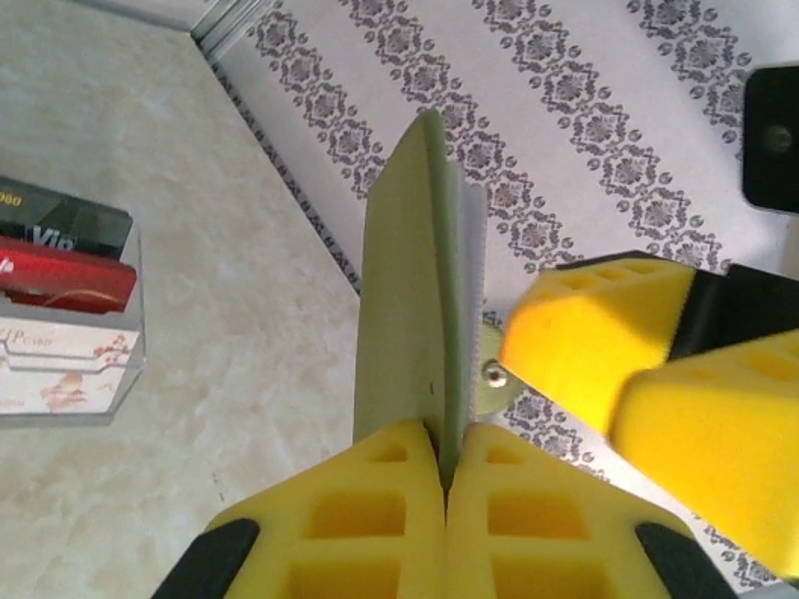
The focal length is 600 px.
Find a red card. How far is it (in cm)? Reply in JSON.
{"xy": [50, 270], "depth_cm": 34.0}
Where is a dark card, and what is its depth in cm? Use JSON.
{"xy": [58, 218], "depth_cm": 35.7}
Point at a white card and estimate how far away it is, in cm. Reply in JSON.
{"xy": [50, 363], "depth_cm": 33.4}
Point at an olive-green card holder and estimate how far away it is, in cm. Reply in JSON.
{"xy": [403, 270], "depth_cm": 9.6}
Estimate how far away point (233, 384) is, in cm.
48.1
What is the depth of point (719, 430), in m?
0.101
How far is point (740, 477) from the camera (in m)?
0.100
